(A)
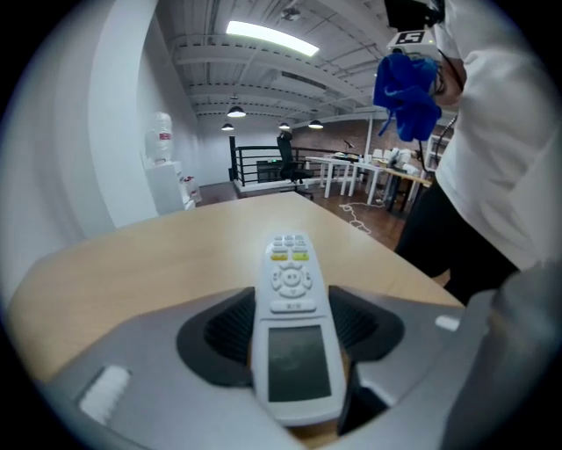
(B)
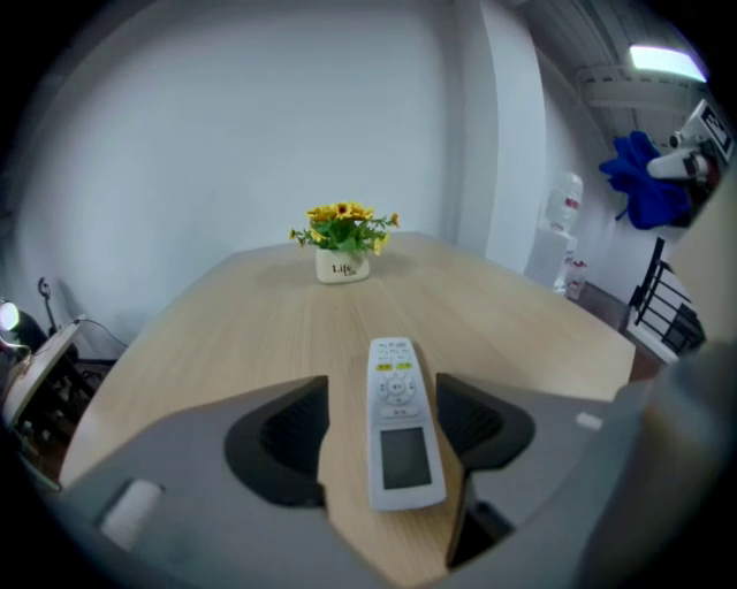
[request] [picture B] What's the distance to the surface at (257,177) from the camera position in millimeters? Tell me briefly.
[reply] Somewhere near 610 millimetres.
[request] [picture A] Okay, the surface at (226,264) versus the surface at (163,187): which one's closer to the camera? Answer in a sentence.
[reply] The nearer one is the surface at (226,264).
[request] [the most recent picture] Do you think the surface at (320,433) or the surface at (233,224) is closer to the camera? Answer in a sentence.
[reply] That's the surface at (320,433).
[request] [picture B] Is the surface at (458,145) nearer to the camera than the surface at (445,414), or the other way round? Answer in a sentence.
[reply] The surface at (445,414) is closest.
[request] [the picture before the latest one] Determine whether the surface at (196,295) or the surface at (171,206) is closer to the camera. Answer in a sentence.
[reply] The surface at (196,295) is closest.
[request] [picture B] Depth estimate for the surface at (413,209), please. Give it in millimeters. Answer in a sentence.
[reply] The surface at (413,209) sits about 868 millimetres away.
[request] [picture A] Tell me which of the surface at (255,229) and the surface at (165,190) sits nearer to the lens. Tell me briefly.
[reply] Going with the surface at (255,229).
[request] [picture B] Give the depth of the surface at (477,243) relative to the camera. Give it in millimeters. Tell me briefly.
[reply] 859 millimetres from the camera.
